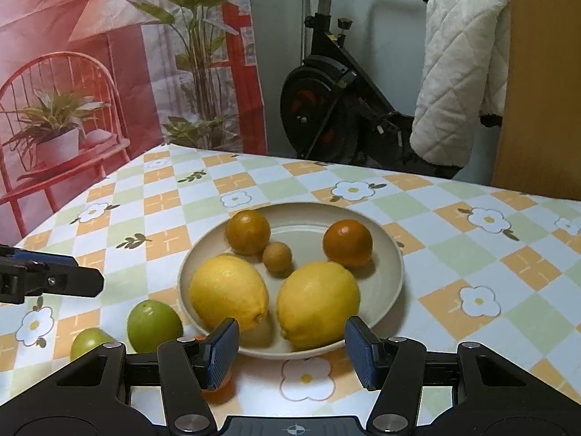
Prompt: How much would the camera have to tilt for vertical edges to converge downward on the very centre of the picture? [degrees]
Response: 57

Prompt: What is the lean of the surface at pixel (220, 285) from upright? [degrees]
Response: 61

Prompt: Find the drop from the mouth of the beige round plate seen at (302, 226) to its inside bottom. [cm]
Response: 2

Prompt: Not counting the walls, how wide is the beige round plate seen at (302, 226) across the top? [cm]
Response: 19

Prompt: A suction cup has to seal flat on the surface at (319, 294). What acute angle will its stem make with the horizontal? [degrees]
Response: 68

